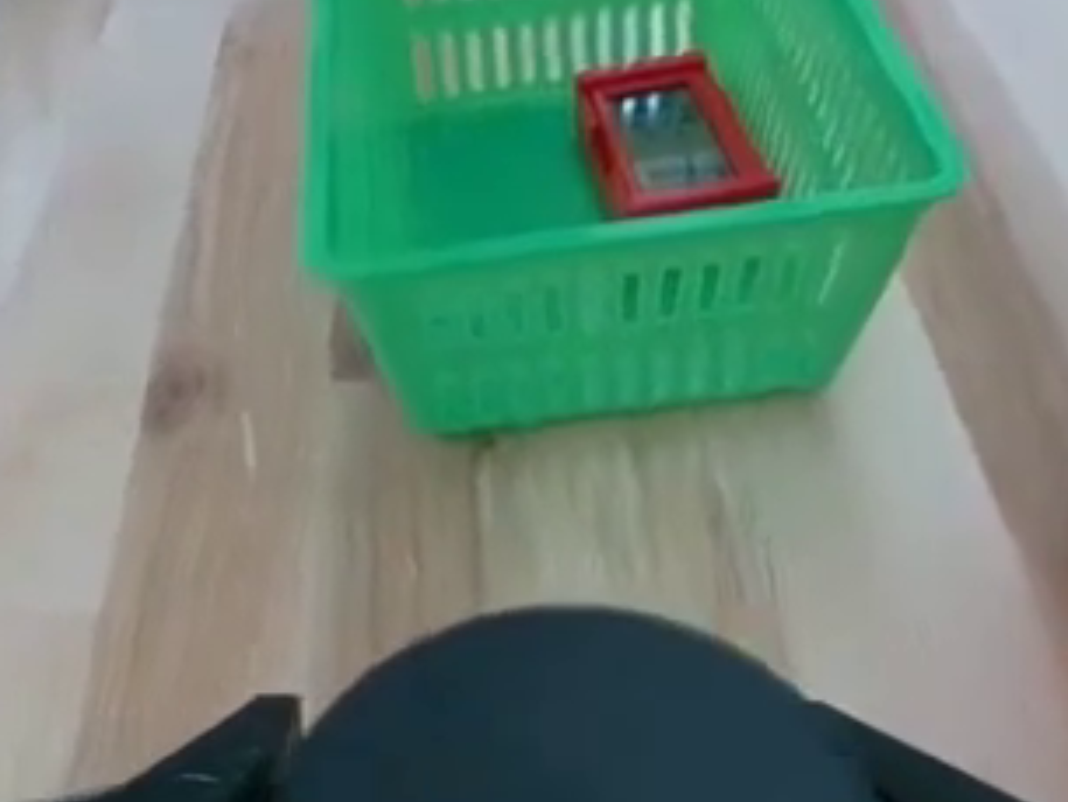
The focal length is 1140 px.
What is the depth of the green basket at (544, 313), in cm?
19.8
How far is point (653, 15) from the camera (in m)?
0.304
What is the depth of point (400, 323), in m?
0.210
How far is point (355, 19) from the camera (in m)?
0.280
